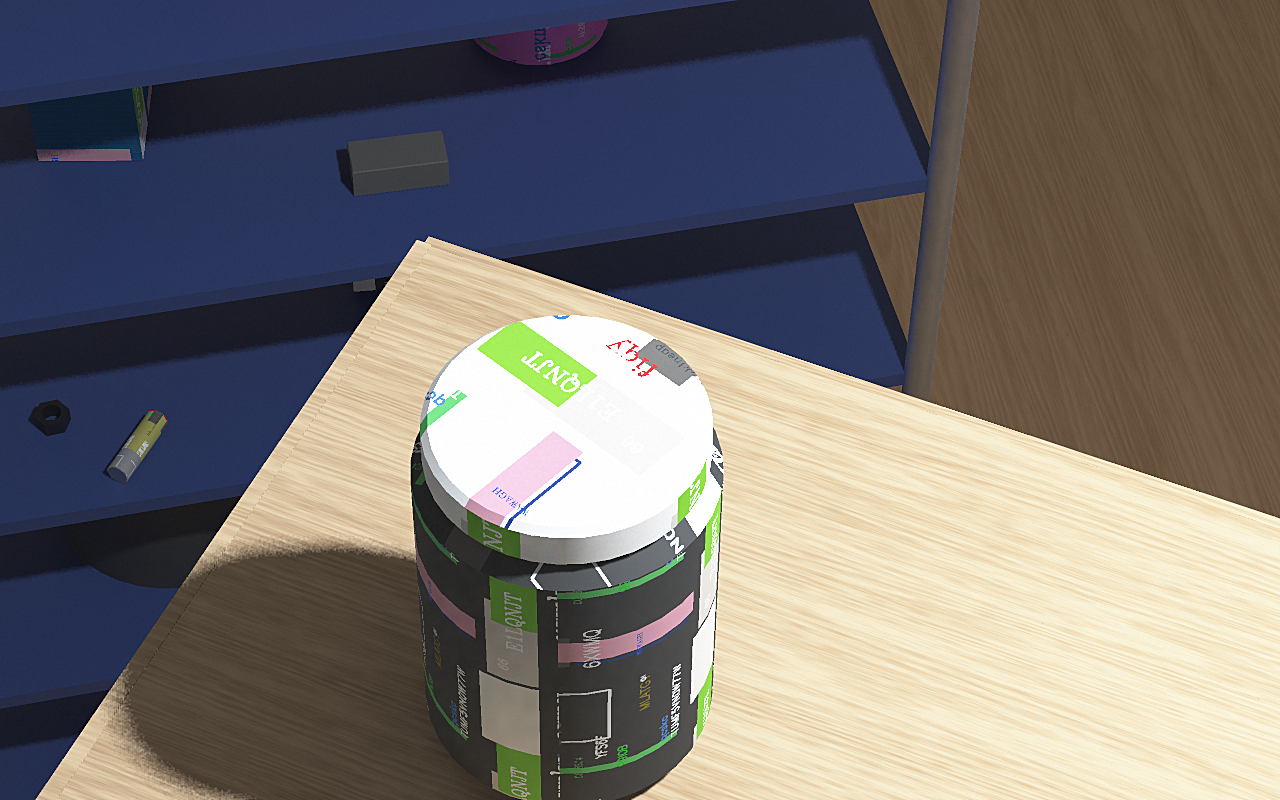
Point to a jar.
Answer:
(567, 557)

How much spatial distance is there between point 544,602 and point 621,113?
41.05 inches

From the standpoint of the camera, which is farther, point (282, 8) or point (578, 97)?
point (578, 97)

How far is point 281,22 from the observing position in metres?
1.61

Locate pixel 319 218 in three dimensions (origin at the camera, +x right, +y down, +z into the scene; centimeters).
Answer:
(-18.5, -10.5, 175.3)

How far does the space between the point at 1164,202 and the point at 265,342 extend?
906mm

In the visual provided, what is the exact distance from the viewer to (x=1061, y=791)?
0.88 metres

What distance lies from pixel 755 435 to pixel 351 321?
994 millimetres

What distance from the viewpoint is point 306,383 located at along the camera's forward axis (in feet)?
6.23

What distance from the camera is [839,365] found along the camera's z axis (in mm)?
1914

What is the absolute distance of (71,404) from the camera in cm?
188.5

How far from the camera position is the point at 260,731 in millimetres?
890

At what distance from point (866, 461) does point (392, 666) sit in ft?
0.55

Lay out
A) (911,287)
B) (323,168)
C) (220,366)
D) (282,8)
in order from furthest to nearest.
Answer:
(911,287)
(220,366)
(323,168)
(282,8)

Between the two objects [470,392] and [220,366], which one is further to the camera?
[220,366]

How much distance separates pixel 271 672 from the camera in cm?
90.4

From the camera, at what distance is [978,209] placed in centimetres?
250.6

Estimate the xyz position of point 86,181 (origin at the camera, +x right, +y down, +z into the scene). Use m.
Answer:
(-0.323, -0.128, 1.770)
